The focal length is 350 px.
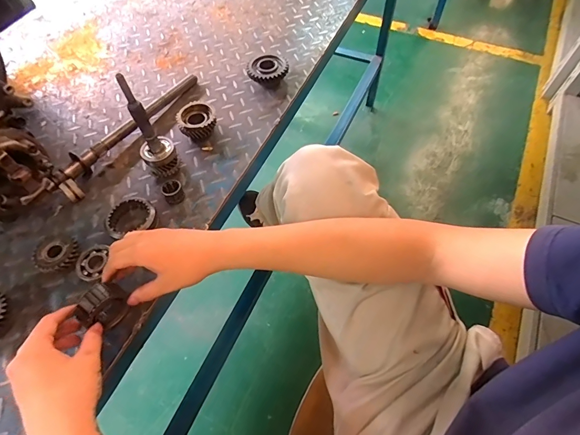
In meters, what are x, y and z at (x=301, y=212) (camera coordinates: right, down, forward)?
(0.015, -0.007, 0.473)

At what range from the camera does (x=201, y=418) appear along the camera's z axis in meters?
0.948

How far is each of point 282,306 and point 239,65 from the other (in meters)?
0.719

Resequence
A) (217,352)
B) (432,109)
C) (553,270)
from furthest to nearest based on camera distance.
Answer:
(432,109) → (217,352) → (553,270)

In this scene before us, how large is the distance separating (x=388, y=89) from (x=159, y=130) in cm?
125.9

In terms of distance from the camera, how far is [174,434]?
0.732m

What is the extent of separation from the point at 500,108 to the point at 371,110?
52.5 centimetres

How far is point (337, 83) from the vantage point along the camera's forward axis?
1.621 meters

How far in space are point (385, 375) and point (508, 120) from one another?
4.564ft

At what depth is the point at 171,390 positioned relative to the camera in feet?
3.330

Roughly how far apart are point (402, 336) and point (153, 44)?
0.755 m

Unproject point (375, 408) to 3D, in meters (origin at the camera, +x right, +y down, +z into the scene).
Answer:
(0.109, 0.244, 0.447)

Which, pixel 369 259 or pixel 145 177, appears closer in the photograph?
pixel 369 259

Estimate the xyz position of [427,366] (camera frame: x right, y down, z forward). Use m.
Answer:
(0.180, 0.195, 0.458)

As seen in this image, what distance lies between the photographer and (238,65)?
718mm

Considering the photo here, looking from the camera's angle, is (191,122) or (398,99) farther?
(398,99)

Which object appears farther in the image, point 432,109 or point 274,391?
point 432,109

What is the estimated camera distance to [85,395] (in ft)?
1.071

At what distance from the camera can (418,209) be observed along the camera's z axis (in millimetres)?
1259

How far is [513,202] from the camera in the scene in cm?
125.7

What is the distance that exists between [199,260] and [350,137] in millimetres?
1253

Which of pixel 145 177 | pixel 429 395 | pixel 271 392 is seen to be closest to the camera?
pixel 429 395

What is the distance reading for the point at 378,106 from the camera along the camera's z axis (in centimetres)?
159.5
